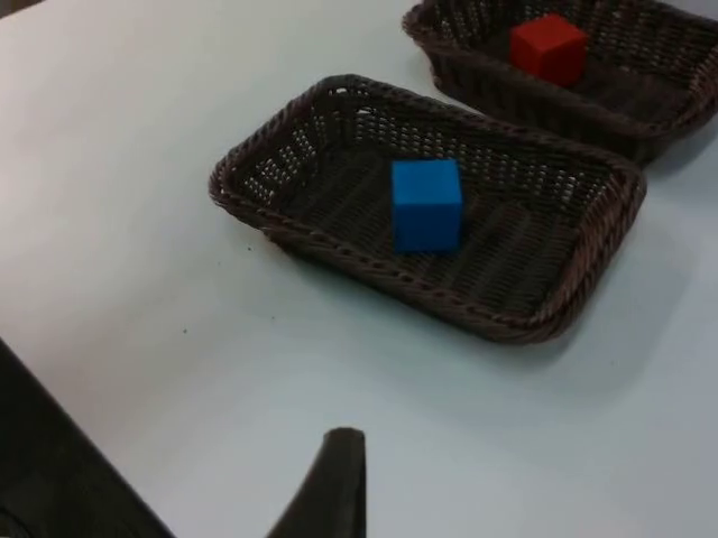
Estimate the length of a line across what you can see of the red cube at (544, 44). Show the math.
Real span ≈ 7.4 cm
Edge pixels: (512, 30), (585, 62)
Apparent span = √((585 − 512)² + (62 − 30)²) = 80 px
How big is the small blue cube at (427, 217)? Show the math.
Real span ≈ 6.9 cm
Edge pixels: (426, 160), (428, 251)
Apparent span = √((428 − 426)² + (251 − 160)²) = 91 px
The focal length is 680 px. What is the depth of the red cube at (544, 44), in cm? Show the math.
Distance = focal length × real span ÷ apparent span = 680 × 7.4 ÷ 80 = 62.9 cm
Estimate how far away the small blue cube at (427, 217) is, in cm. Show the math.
Distance = focal length × real span ÷ apparent span = 680 × 6.9 ÷ 91 = 51.6 cm
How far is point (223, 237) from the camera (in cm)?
57.1
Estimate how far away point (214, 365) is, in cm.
48.2
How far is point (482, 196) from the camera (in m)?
0.57
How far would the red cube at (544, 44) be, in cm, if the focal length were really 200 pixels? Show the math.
Distance = focal length × real span ÷ apparent span = 200 × 7.4 ÷ 80 = 18.5 cm
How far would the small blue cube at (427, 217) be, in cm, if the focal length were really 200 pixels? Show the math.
Distance = focal length × real span ÷ apparent span = 200 × 6.9 ÷ 91 = 15.2 cm
